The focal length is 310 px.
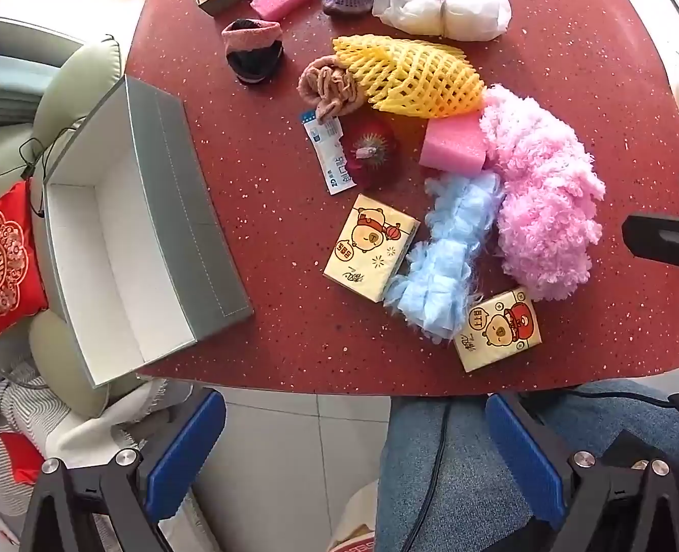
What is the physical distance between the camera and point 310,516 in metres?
0.886

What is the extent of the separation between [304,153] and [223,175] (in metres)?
0.082

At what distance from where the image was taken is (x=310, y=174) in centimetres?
24.6

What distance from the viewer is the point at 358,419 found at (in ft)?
2.607

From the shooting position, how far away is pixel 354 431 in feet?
2.625

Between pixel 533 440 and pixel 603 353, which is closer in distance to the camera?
pixel 533 440

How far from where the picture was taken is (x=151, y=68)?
0.282 meters

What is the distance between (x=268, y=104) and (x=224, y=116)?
0.048m

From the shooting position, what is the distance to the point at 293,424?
0.847 m

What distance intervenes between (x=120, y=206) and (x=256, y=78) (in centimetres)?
21.4

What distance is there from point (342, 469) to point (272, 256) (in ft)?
2.688

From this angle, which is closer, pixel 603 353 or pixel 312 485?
pixel 603 353

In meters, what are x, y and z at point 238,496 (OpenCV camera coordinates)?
(-0.408, 0.851, 0.959)

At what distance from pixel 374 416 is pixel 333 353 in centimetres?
62.2

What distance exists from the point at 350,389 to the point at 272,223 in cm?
15.6

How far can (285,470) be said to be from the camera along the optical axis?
87.3 cm

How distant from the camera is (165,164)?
222 millimetres

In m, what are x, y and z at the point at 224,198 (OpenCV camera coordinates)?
(-0.105, -0.072, 0.268)

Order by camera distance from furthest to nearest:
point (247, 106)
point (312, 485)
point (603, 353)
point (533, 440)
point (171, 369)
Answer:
1. point (312, 485)
2. point (171, 369)
3. point (247, 106)
4. point (603, 353)
5. point (533, 440)

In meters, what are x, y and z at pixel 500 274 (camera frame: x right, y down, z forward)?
(0.123, -0.003, 0.218)

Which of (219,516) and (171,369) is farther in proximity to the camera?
(219,516)

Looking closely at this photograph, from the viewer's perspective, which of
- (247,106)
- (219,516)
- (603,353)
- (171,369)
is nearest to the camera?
(603,353)

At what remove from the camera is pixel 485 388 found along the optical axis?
0.228 metres
